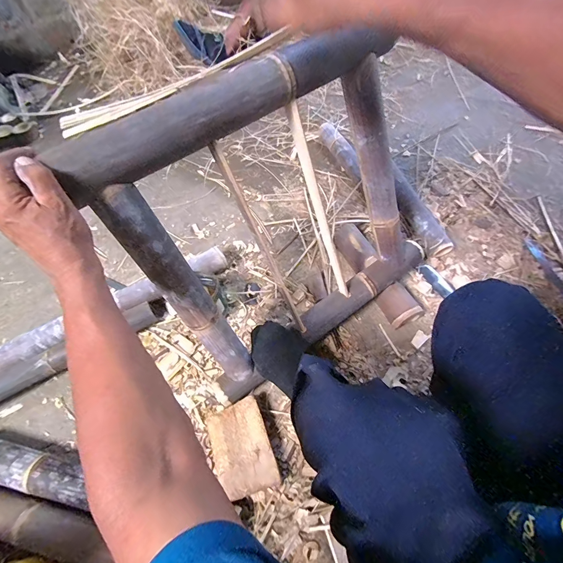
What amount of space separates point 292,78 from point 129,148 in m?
0.244

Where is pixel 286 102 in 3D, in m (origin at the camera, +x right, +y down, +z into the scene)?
(0.008, -0.268, 0.450)

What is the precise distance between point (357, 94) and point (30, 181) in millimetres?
488

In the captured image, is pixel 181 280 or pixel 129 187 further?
pixel 181 280

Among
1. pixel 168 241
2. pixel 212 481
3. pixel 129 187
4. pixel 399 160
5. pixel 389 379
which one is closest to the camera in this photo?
pixel 212 481

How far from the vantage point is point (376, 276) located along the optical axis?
2.533ft

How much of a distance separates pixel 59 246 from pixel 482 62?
0.419 meters

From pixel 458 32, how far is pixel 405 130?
0.991m

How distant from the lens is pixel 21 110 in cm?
122.6

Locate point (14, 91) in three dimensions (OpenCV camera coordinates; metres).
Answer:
(-1.121, -0.800, 1.263)

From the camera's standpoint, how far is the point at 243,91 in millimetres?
399

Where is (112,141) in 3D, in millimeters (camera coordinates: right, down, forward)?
(-191, -158, 340)

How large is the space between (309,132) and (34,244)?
101.4cm

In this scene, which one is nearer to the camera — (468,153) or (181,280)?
(181,280)

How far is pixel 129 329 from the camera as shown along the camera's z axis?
31.8cm

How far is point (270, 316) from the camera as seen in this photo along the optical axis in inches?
31.19

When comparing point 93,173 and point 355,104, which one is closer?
point 93,173

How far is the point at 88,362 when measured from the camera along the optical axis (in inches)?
10.80

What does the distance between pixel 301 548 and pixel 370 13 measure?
0.788 meters

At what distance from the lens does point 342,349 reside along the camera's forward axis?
0.733 m

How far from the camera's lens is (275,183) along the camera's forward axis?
1017mm

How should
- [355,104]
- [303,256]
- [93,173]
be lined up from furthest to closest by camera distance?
[303,256], [355,104], [93,173]

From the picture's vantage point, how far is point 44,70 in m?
1.414
